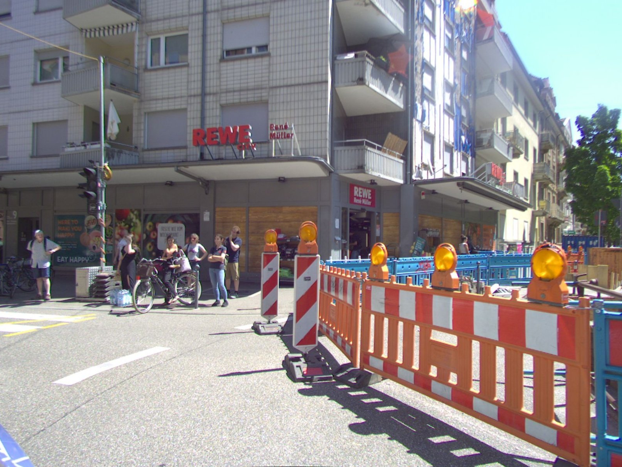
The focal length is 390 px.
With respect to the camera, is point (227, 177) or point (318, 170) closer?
point (318, 170)

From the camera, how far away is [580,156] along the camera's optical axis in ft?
106

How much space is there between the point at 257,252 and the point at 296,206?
6.35 ft

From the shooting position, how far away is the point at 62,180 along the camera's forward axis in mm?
13353

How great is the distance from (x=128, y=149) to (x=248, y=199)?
5.92 metres

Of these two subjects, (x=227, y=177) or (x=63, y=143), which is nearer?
(x=227, y=177)

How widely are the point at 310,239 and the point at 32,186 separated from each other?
1113 centimetres

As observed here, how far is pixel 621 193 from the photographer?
2998 cm

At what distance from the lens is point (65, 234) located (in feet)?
47.5

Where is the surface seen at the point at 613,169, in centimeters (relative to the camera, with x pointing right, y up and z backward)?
(2236, 459, -2955)

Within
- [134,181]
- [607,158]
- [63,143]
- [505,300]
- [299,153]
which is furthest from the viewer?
[607,158]

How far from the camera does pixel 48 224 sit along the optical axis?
14.7 metres

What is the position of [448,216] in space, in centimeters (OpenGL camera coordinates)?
(579, 71, -1661)

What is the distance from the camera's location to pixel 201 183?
1317 cm

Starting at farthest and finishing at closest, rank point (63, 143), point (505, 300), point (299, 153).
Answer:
point (63, 143)
point (299, 153)
point (505, 300)

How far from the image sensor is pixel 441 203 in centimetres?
1611

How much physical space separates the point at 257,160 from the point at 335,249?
3.62m

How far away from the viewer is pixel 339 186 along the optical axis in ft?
39.8

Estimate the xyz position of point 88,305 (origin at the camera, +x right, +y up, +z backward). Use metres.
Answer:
(-5.32, -1.67, -9.11)

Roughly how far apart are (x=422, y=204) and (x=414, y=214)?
0.48 metres

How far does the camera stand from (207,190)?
1303 cm

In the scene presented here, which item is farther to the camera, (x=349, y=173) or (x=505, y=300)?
(x=349, y=173)

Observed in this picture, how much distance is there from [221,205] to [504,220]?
1965 cm
